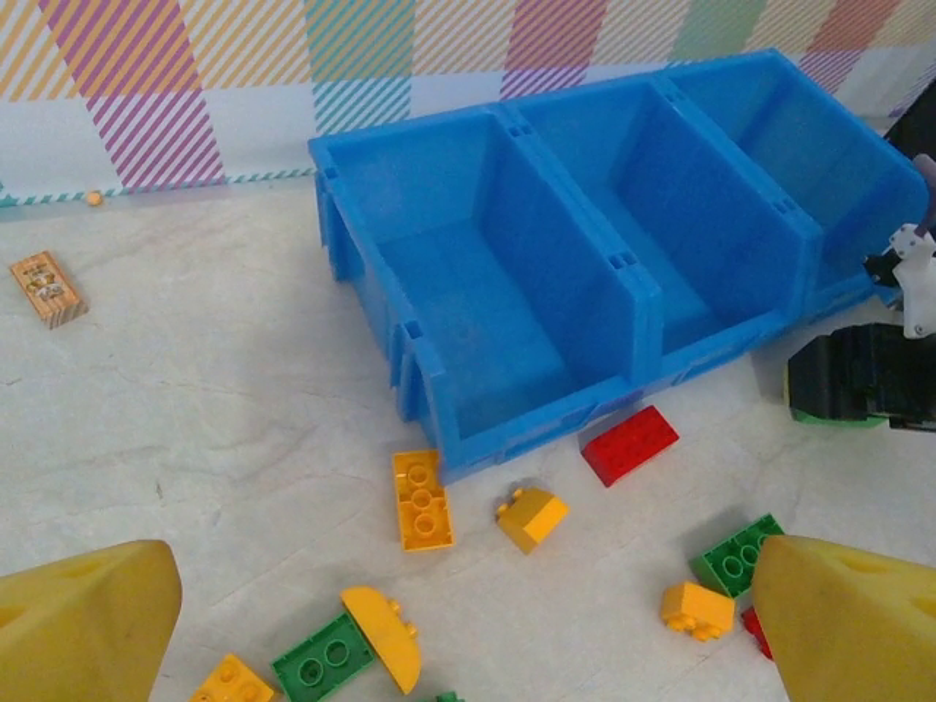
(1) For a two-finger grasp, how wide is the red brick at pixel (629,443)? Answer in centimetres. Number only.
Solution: 3.1
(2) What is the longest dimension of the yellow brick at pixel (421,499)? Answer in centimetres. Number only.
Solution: 6.3
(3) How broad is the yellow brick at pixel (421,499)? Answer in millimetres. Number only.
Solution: 31
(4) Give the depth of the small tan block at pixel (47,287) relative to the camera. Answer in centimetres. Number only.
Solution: 41.8
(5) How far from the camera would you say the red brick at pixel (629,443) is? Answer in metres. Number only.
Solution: 0.406
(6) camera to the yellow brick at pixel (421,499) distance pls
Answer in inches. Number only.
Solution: 14.5
